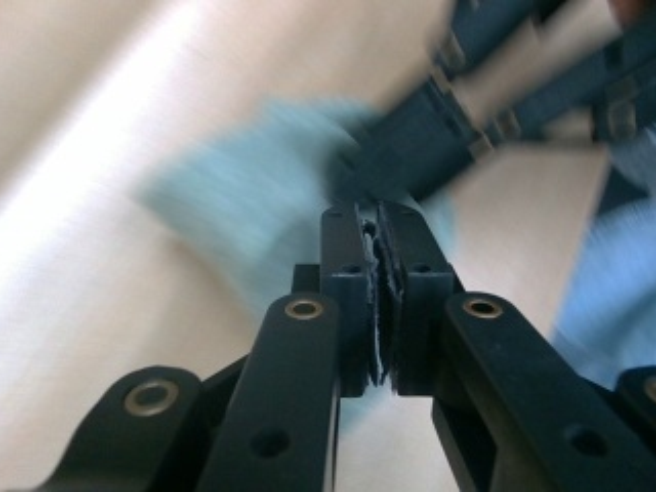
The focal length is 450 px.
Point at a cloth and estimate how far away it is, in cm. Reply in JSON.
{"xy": [238, 195], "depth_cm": 12.3}
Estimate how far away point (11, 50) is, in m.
0.13
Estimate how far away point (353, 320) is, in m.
0.08
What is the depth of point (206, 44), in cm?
14.4
